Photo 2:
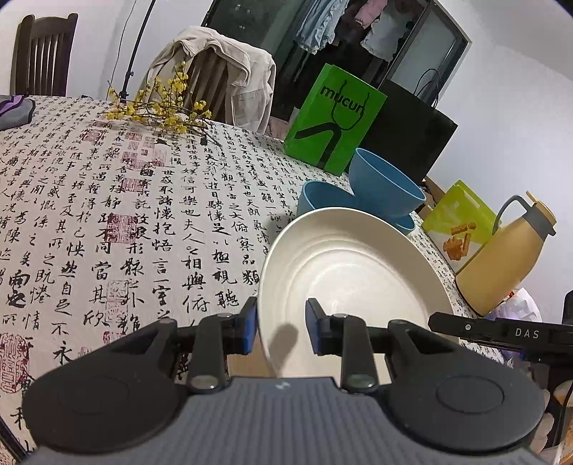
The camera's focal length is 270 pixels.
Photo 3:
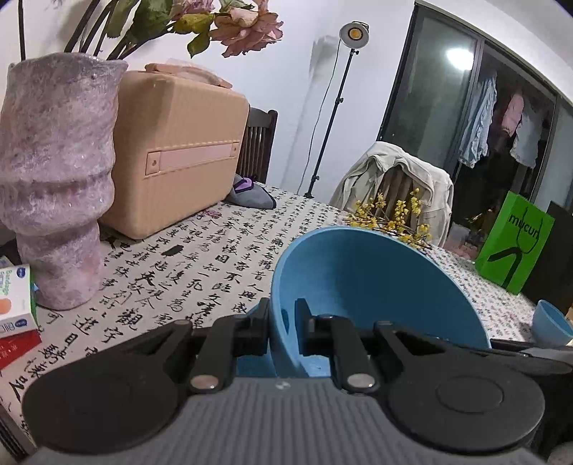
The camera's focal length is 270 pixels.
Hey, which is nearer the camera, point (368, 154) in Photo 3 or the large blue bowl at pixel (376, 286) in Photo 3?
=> The large blue bowl at pixel (376, 286) in Photo 3
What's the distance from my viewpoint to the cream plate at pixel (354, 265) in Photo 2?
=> 0.222 meters
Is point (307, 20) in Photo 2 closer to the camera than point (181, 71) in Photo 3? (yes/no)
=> No
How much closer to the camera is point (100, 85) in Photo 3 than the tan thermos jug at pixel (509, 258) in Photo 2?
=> 0.311 meters
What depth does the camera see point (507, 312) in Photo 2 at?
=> 0.469 meters
